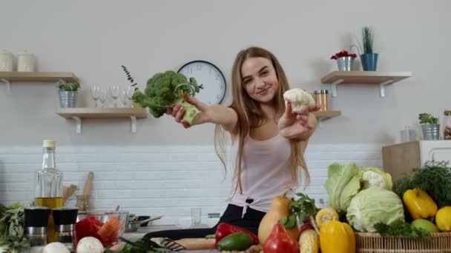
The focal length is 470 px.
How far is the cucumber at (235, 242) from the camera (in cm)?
125.1
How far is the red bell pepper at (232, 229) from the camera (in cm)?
138.8
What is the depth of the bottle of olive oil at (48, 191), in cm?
139.0
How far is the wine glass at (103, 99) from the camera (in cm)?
361.1
